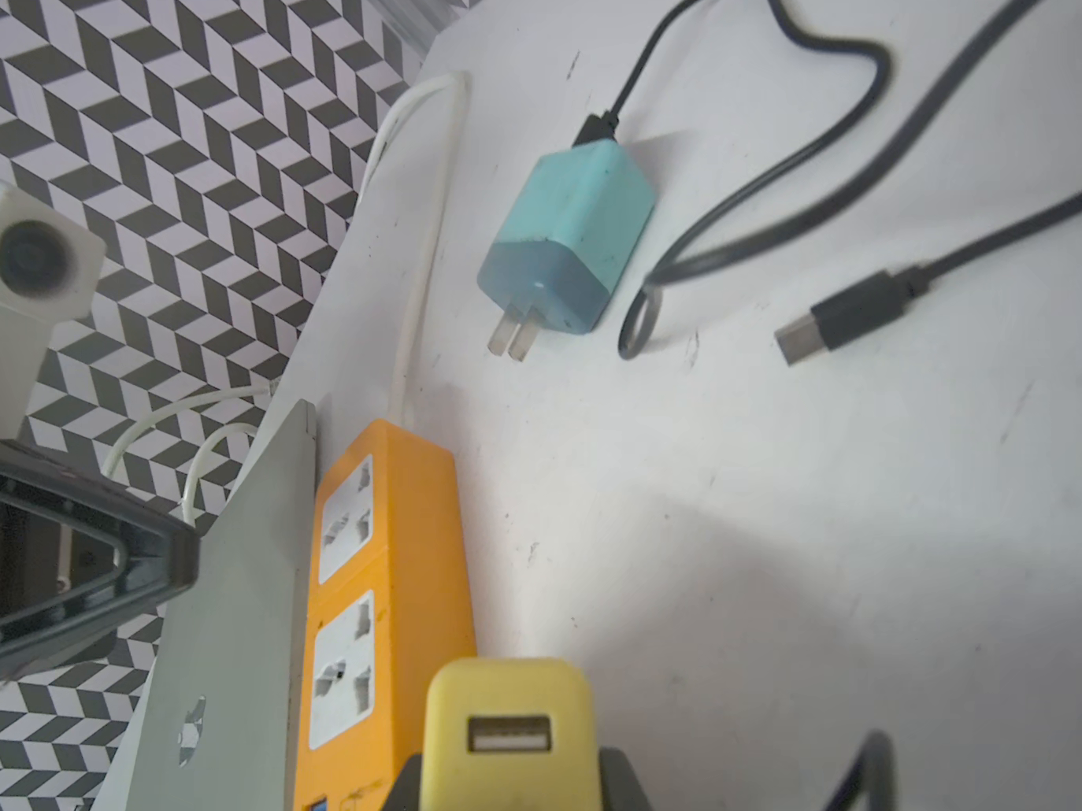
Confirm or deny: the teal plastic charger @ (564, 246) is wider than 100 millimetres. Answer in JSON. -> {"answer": false}
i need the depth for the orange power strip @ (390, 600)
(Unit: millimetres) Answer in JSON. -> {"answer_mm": 142}
